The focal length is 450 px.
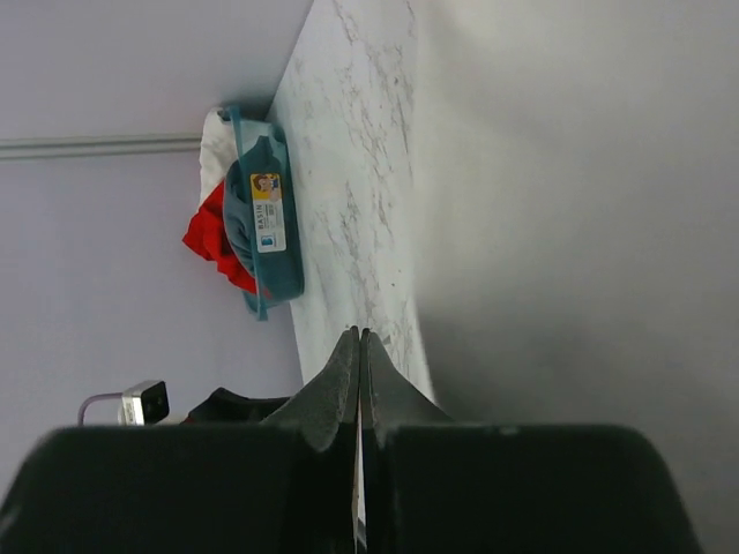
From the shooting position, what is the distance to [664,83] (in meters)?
0.179

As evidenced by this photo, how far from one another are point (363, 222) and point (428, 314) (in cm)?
15.1

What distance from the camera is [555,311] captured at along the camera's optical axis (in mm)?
252

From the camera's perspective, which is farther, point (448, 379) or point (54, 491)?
point (448, 379)

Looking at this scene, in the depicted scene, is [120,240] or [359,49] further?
[120,240]

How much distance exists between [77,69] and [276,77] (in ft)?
0.895

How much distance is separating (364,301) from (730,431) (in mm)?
383

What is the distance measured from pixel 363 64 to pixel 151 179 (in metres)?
0.625

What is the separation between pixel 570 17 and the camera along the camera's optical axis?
21.4 centimetres

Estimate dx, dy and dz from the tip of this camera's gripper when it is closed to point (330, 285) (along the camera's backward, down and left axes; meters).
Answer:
(-0.492, -0.010, 0.050)

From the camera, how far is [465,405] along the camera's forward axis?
35.5cm

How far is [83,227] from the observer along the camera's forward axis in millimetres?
843

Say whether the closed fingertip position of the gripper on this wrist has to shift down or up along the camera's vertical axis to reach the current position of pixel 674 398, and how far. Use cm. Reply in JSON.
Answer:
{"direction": "down", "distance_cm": 3.2}

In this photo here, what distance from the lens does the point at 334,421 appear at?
77 millimetres

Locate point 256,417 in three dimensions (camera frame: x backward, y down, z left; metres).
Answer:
(-0.488, 0.151, 0.120)

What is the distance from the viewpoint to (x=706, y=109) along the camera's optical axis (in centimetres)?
16.7

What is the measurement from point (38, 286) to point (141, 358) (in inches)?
8.65

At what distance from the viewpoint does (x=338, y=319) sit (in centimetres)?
63.1

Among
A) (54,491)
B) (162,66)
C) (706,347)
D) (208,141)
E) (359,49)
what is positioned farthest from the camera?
(208,141)

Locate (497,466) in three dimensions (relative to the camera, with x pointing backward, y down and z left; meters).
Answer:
(-0.032, 0.013, -0.009)

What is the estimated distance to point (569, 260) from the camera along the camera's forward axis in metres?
0.237

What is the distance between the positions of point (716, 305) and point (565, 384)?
0.097 m

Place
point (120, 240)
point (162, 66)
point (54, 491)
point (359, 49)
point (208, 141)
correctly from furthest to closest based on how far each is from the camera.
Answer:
point (120, 240) → point (208, 141) → point (162, 66) → point (359, 49) → point (54, 491)

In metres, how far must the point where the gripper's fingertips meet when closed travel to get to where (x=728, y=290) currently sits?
0.141

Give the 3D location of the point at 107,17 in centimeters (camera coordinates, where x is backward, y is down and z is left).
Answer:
(-50.4, -29.4, 29.3)

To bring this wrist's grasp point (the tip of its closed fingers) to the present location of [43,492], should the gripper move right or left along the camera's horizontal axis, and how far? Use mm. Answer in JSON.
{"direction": "left", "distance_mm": 21}

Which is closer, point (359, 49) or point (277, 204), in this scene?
point (359, 49)
